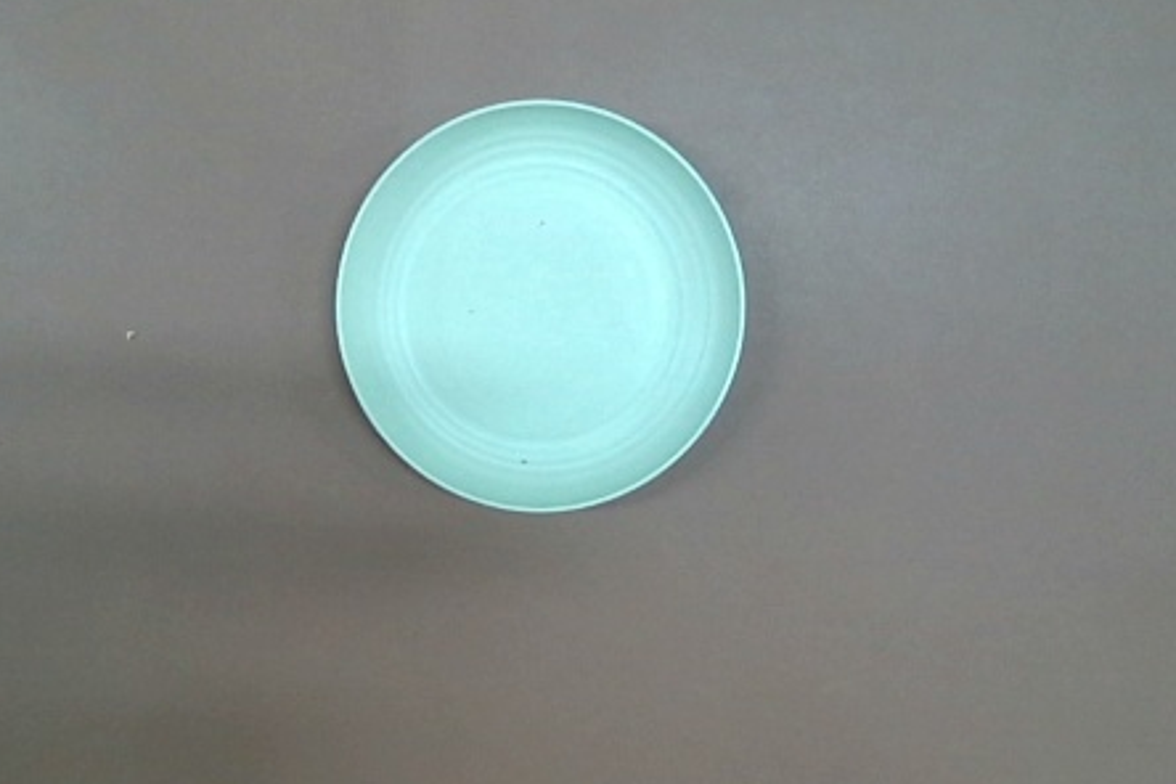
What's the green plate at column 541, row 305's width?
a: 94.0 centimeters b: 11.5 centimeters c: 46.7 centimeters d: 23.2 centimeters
d
